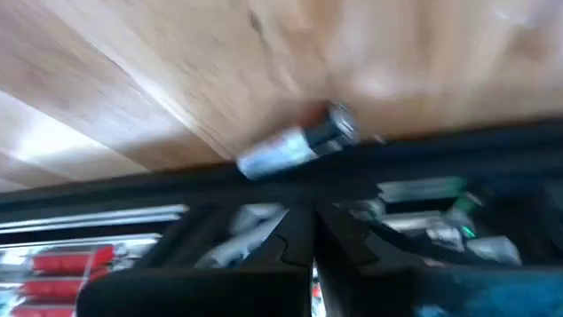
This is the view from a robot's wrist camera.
The camera's distance to the spot at <50, 25> comes out to 70 millimeters.
Looking through the camera, the spot at <535, 13> is about 65 millimeters away.
The spot at <154, 163> is at a depth of 141 millimeters.
